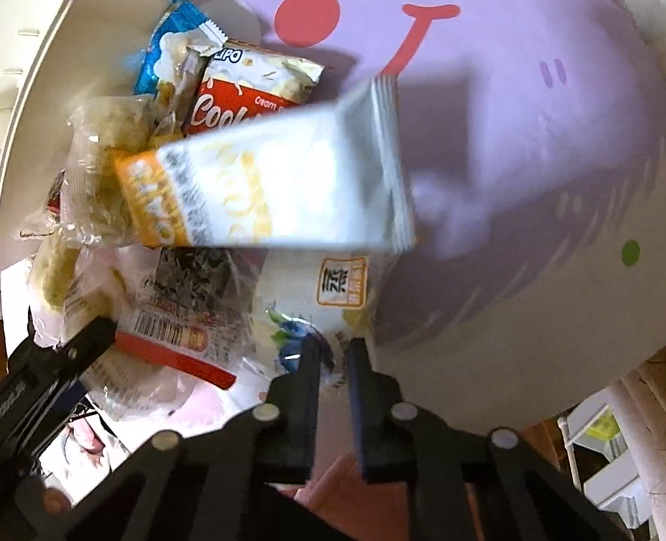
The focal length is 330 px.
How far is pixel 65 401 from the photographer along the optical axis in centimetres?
15.7

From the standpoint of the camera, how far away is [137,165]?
0.368 feet

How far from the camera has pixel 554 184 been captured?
0.12 metres

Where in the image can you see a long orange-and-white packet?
(266, 188)

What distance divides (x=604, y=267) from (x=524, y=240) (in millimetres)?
48

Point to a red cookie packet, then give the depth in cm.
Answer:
(250, 102), 13.0 cm

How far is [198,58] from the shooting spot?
13.0cm

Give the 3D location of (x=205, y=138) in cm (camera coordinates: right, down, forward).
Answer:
(-4.4, -4.5, 10.1)

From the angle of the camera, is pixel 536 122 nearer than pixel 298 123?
No

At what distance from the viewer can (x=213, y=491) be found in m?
0.05

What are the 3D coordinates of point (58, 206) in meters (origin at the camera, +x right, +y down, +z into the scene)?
(-0.184, -0.042, 0.160)

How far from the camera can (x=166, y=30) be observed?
0.398 ft

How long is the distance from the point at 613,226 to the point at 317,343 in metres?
0.15

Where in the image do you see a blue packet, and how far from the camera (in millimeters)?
(170, 38), 122 millimeters

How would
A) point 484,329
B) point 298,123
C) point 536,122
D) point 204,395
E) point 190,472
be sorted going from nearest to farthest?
point 190,472
point 298,123
point 536,122
point 484,329
point 204,395

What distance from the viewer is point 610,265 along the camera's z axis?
119 mm

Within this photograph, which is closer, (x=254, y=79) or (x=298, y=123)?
(x=298, y=123)

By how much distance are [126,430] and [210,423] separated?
0.22 metres

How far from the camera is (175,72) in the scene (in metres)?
0.13

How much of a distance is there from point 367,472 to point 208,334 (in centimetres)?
12.3
